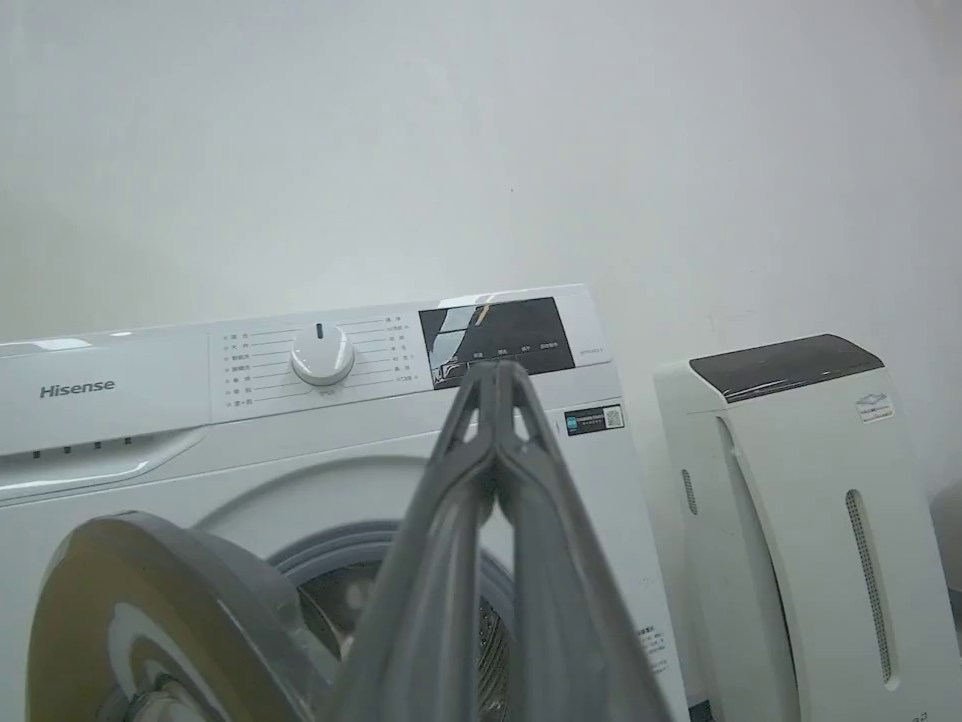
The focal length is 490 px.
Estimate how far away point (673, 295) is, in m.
1.164
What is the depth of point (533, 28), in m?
1.182
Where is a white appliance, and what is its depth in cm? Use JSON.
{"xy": [801, 520], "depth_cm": 72.4}
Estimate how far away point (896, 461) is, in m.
0.789
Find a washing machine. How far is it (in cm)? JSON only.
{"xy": [119, 402], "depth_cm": 40.8}
